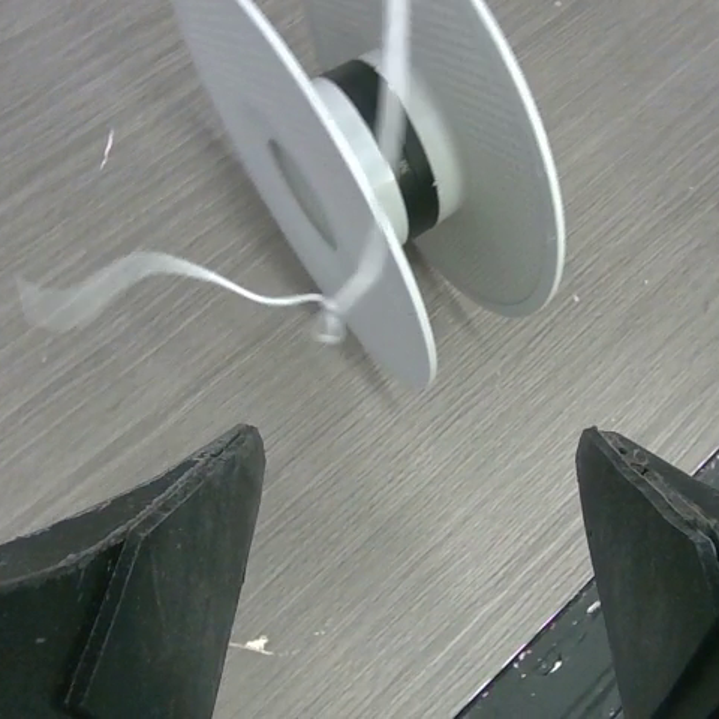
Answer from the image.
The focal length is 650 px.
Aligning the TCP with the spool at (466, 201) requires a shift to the right.
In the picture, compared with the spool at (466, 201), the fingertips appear lower.
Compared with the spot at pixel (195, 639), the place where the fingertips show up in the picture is higher.
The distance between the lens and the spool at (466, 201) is 29 centimeters.
